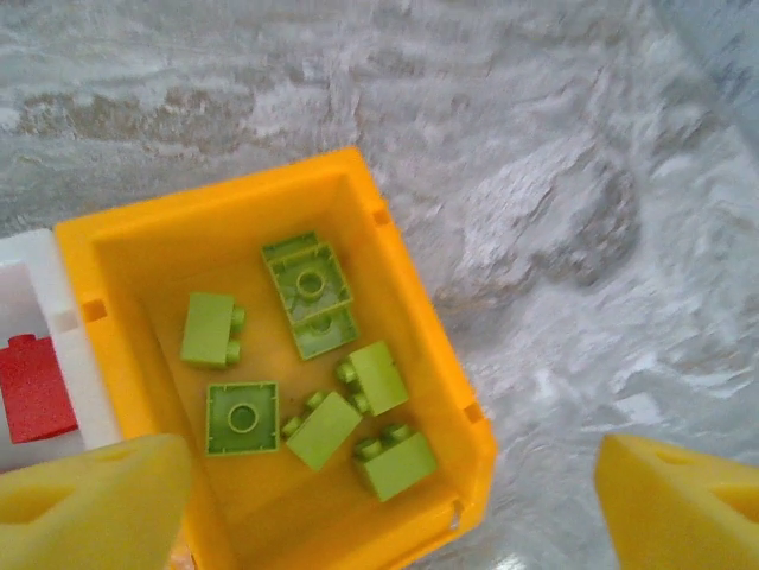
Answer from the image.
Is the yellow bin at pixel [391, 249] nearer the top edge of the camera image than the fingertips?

Yes.

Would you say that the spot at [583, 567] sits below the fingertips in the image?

Yes.

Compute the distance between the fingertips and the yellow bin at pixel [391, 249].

Approximately 113 millimeters.

